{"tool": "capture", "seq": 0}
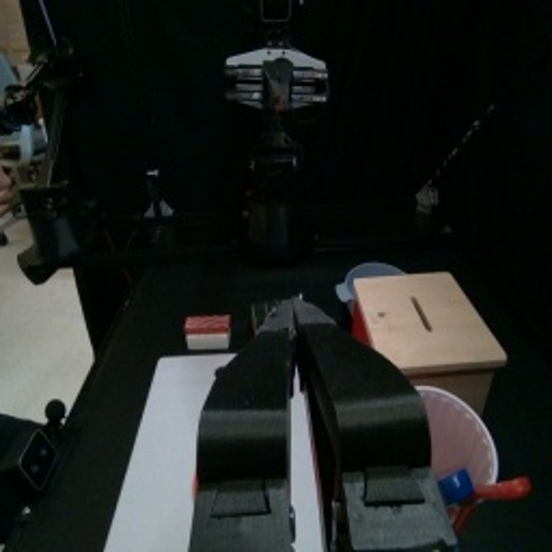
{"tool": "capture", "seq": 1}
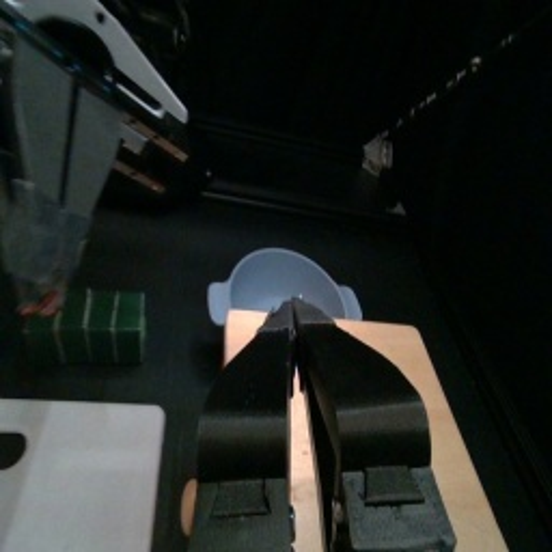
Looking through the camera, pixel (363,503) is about 2.7 in away.
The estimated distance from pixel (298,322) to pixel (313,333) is 0.5 in.
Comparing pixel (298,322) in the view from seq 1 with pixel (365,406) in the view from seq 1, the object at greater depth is pixel (298,322) in the view from seq 1.
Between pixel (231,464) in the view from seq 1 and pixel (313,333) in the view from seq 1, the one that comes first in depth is pixel (231,464) in the view from seq 1.
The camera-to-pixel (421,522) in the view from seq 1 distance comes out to 2.6 in.
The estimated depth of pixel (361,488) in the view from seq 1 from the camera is 2.8 in.
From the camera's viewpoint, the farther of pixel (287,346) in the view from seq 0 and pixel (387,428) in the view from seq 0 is pixel (287,346) in the view from seq 0.
